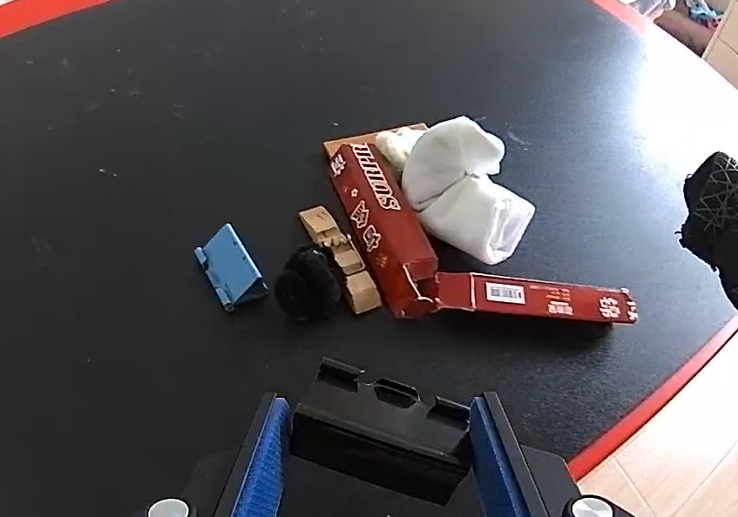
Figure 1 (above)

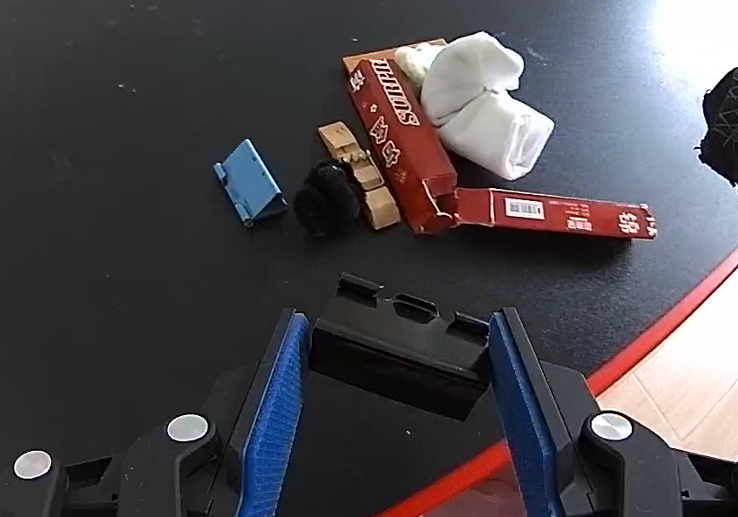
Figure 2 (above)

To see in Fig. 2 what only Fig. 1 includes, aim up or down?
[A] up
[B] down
A
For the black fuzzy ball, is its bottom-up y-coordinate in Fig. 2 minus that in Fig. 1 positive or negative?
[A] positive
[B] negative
A
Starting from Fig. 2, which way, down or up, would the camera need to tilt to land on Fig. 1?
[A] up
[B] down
A
